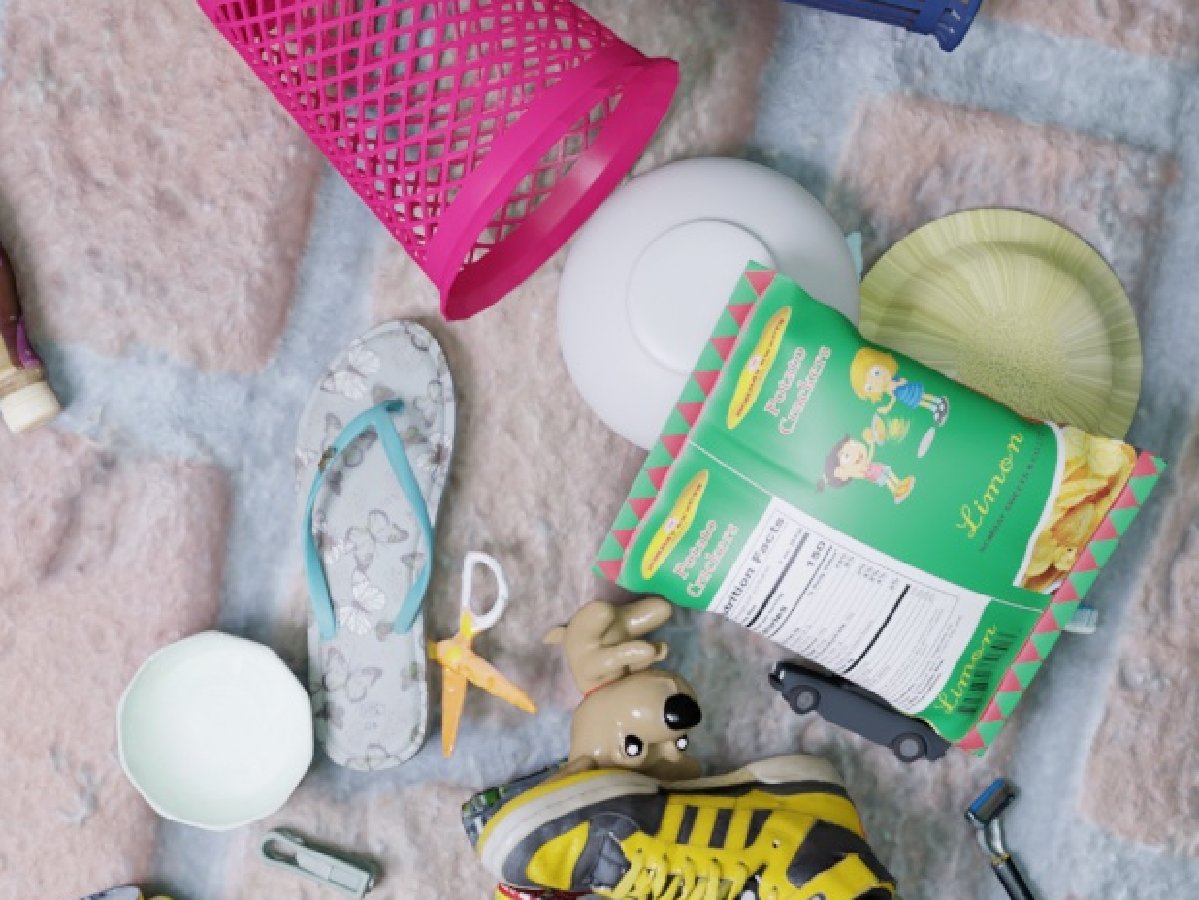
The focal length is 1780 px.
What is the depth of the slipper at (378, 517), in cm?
104.8
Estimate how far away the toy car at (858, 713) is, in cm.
106.1
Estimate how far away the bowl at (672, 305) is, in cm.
102.3
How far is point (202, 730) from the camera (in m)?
1.036
